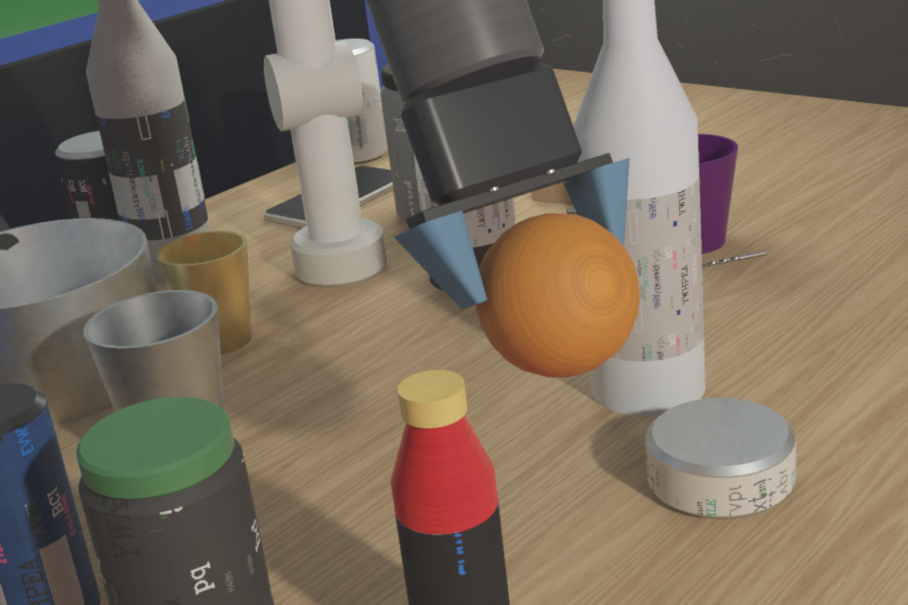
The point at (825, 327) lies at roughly 36 inches from the camera.
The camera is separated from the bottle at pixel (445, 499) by 23 inches.
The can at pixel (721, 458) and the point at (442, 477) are 8 inches apart.
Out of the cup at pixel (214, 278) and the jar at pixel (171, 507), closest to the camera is the jar.
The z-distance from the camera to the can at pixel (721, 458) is 28 inches.
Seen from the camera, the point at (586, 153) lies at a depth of 31 inches.
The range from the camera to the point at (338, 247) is 42 inches.
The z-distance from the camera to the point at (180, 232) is 44 inches.
